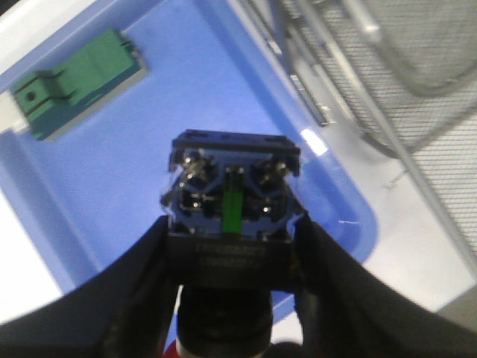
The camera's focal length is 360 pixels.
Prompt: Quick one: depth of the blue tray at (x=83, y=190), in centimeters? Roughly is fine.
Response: 36cm.

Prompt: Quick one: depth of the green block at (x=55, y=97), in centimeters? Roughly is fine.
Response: 32cm.

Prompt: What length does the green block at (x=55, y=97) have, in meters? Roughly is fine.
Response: 0.11m.

